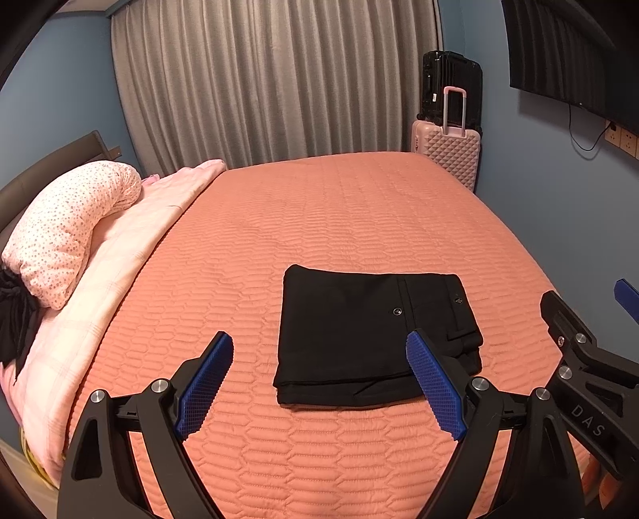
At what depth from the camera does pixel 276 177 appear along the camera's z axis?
101.1 cm

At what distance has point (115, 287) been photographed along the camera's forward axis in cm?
49.4

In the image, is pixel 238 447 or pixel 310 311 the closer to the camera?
pixel 238 447

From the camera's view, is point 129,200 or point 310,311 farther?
point 129,200

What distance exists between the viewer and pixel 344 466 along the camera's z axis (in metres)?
0.237

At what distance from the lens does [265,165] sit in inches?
46.88

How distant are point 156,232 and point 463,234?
3.123ft

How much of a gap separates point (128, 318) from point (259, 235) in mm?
423

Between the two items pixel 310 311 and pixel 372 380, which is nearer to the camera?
pixel 372 380

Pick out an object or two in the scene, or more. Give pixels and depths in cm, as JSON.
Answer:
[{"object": "bed", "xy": [319, 215], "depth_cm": 71.5}]

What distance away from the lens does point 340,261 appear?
546 mm

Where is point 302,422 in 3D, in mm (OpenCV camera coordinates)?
(-25, 215, 291)

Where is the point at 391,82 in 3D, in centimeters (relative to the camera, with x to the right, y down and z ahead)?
(46.3, -121.7, 123.9)

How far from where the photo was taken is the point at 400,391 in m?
0.299

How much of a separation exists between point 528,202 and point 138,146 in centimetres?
279.9

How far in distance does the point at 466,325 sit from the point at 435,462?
0.693 ft

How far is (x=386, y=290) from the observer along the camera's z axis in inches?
16.70

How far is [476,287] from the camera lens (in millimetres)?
444
